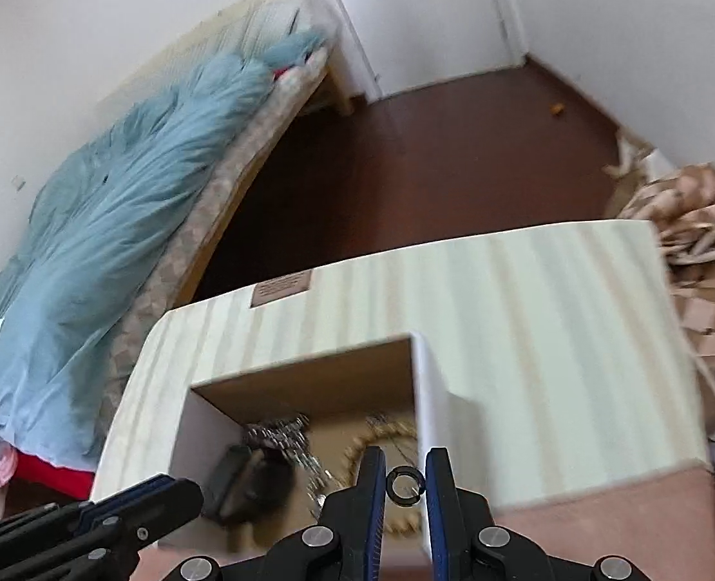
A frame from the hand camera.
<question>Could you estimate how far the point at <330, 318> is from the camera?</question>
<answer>35.9 centimetres.</answer>
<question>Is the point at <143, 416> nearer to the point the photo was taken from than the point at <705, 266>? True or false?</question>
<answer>True.</answer>
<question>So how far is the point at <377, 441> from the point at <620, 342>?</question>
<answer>18.4 centimetres.</answer>
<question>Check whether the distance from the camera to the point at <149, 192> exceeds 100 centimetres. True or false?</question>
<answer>False.</answer>
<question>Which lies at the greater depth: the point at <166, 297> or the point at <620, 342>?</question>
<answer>The point at <166, 297>.</answer>
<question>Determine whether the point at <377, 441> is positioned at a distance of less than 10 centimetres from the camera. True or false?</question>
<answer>False.</answer>
